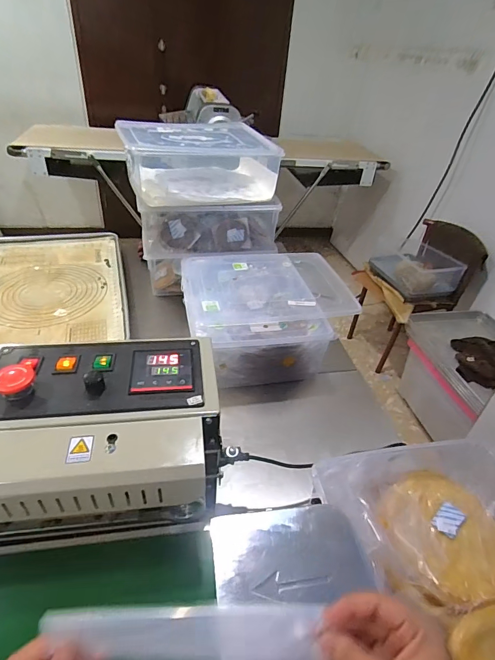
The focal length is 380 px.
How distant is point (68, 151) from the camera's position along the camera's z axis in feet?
6.242

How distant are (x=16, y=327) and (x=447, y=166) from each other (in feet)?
5.990

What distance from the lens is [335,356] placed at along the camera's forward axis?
893 millimetres

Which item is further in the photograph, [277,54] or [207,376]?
[277,54]

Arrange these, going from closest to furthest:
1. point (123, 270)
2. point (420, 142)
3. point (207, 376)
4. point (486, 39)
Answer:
point (207, 376), point (123, 270), point (486, 39), point (420, 142)

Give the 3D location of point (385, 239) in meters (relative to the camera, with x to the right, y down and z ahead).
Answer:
(0.799, -0.526, 2.203)

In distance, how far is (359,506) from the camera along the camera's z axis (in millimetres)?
474

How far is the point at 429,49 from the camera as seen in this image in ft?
6.155

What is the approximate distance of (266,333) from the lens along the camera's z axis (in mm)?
755

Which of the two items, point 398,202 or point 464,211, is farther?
point 398,202

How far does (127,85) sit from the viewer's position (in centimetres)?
233.0

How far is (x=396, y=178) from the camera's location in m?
2.223

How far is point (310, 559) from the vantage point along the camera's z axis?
399mm

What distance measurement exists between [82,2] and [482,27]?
6.635ft

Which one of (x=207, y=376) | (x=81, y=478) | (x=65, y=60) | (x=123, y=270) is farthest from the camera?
(x=65, y=60)

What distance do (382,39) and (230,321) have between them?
2.262 m

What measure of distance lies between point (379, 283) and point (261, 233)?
0.950m

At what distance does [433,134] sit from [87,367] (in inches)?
81.57

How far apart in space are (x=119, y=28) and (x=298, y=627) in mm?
2816

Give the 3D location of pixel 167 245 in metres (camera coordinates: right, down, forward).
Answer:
(-0.204, -0.216, 0.972)

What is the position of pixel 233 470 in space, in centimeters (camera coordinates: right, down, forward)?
(-2.4, 23.8, 64.3)

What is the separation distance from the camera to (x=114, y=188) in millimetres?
2053

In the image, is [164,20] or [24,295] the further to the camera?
[164,20]
